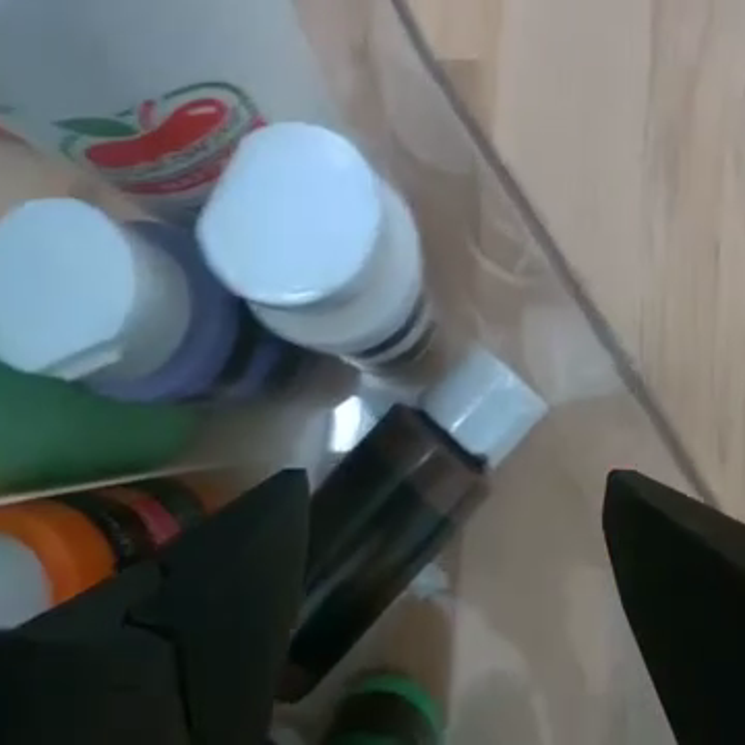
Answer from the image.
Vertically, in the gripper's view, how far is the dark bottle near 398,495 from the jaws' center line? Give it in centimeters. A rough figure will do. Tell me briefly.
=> Target offset 2 cm down.
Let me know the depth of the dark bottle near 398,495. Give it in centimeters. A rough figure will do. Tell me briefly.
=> It's roughly 15 cm from the lens.
